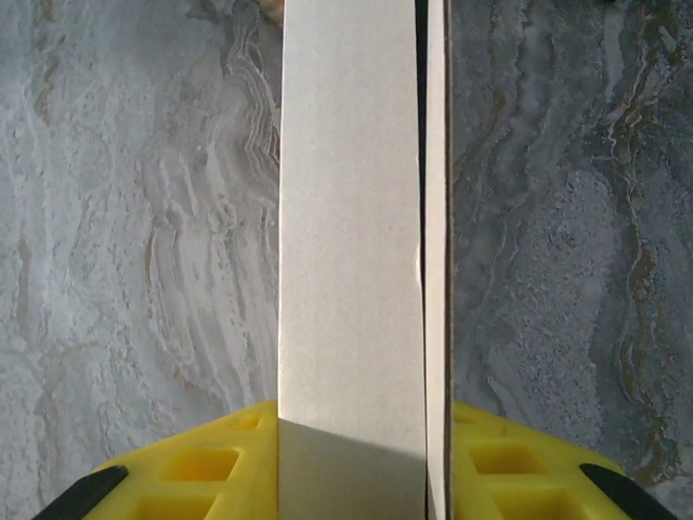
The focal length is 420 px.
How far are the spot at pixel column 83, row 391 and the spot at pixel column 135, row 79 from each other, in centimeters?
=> roughly 15.4 centimeters
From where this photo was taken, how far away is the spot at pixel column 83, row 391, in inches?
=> roughly 7.6 inches
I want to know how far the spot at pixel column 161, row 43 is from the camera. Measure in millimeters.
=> roughly 217 millimeters
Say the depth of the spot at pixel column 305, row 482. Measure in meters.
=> roughly 0.076 meters
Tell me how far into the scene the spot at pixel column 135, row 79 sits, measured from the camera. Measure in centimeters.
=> roughly 21.3 centimeters
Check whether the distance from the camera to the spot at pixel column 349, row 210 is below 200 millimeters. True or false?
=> true
